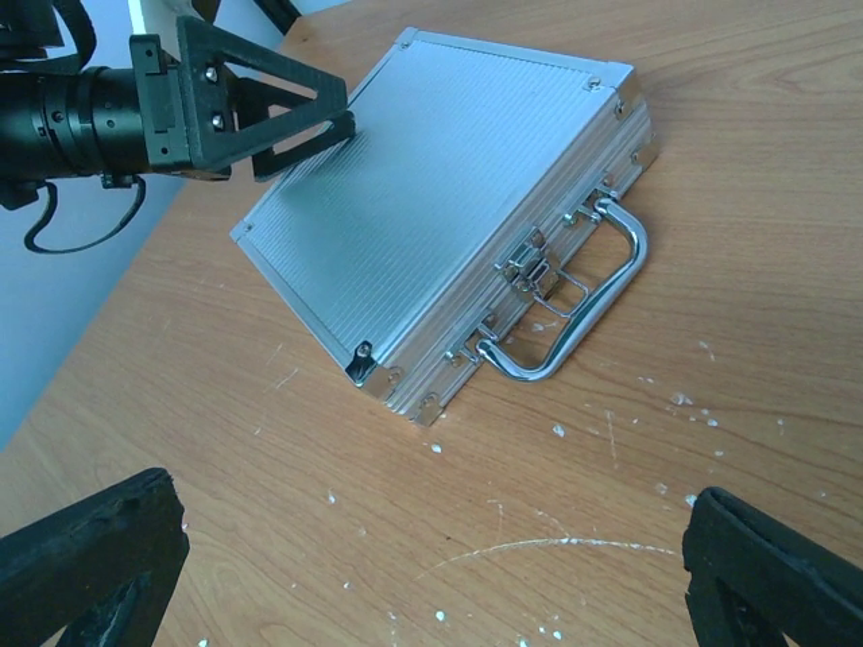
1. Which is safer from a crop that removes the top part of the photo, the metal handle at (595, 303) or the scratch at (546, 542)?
the scratch
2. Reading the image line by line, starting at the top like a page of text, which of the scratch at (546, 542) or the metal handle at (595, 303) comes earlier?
the metal handle
